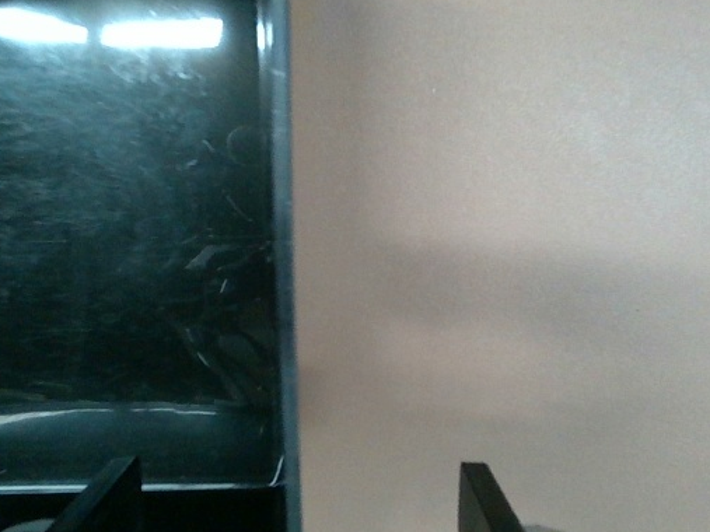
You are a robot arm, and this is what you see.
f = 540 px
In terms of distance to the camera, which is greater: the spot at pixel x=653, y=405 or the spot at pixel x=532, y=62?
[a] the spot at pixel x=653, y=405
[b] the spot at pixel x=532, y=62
[a]
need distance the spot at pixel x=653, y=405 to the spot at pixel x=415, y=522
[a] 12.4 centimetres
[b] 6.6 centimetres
[a]
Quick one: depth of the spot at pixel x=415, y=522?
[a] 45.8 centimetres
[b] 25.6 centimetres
[b]
